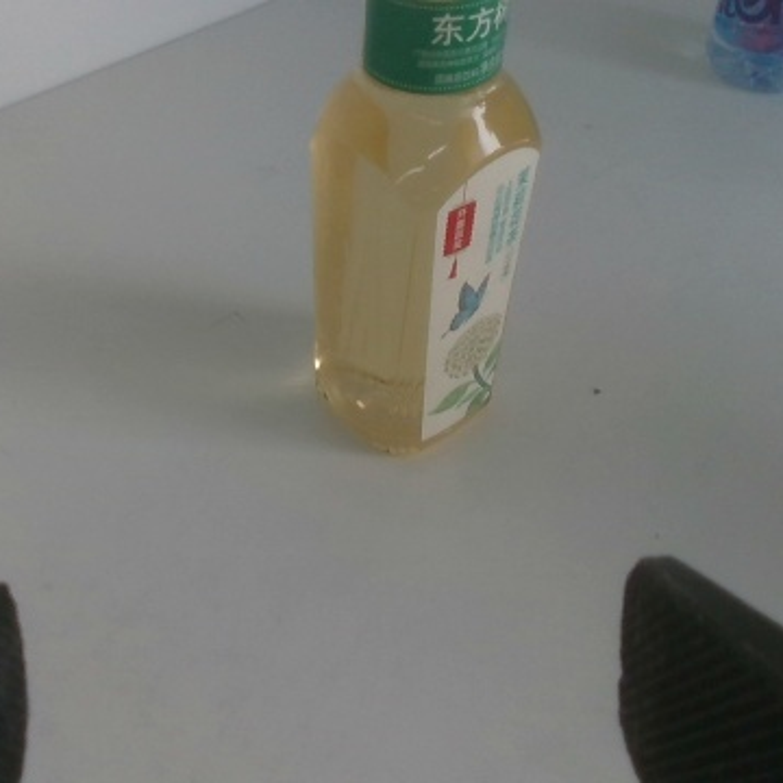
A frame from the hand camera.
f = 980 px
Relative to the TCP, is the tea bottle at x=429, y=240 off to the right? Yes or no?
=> Yes
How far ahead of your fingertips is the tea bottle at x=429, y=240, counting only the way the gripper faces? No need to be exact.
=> 8 inches ahead.
